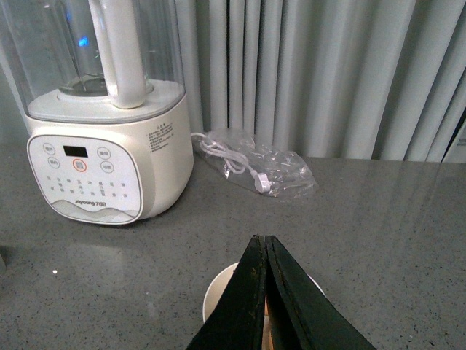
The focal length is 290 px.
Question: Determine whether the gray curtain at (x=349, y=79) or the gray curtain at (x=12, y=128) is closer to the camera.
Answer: gray curtain at (x=349, y=79)

